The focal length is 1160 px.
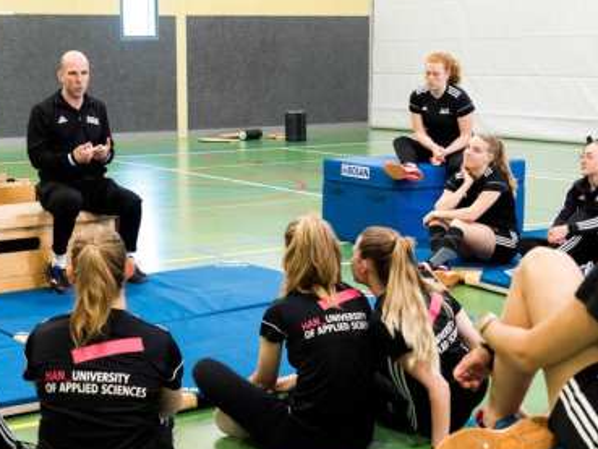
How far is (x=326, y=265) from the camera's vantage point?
391 centimetres

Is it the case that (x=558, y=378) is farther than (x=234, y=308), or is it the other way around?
(x=234, y=308)

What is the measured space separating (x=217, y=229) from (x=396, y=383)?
16.6 feet

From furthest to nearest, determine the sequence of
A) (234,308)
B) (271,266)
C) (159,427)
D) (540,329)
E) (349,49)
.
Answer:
1. (349,49)
2. (271,266)
3. (234,308)
4. (159,427)
5. (540,329)

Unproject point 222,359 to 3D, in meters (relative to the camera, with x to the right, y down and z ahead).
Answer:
(-0.34, 0.60, 5.16)

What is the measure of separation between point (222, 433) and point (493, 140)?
12.8 feet

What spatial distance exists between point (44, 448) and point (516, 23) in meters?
14.9

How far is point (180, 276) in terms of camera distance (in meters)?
7.03

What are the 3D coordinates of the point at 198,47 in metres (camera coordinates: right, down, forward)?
(-1.61, -2.81, 18.53)

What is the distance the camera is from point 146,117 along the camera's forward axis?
718 inches

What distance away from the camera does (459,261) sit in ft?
25.2

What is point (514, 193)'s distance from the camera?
7812 mm

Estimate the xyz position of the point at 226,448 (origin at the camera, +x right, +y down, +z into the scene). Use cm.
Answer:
(-27, 82, 421)

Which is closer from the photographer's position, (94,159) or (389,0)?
(94,159)

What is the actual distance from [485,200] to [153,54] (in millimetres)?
11378

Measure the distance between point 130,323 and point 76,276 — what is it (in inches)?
8.2

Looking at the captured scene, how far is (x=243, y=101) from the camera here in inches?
756

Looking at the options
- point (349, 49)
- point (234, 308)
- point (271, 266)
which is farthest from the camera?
point (349, 49)

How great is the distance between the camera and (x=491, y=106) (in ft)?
58.8

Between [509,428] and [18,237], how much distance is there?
4.64 metres

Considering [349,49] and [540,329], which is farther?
[349,49]

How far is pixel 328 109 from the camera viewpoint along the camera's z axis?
789 inches

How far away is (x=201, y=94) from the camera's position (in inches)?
739
